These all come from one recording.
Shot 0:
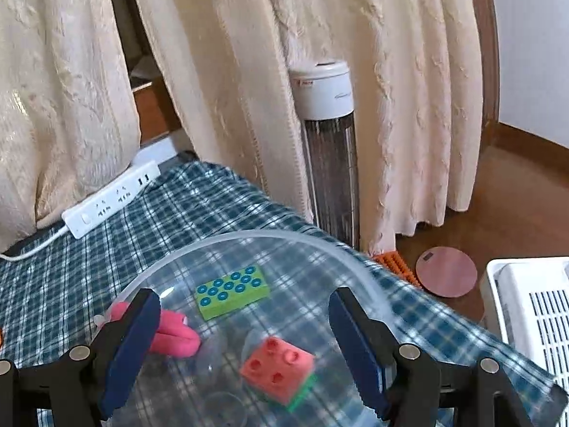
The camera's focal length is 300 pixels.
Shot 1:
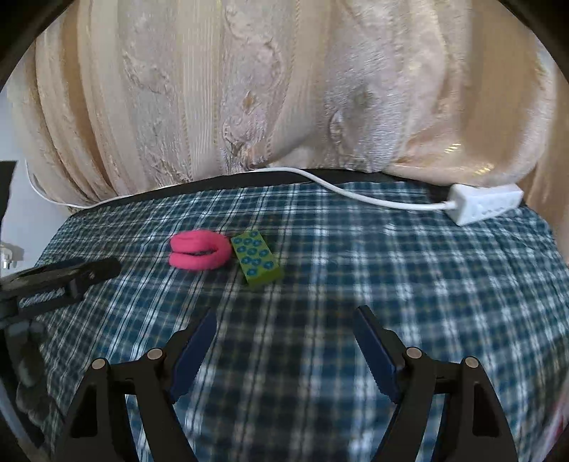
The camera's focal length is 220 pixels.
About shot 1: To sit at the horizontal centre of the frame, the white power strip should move left.
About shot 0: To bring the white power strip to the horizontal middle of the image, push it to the right.
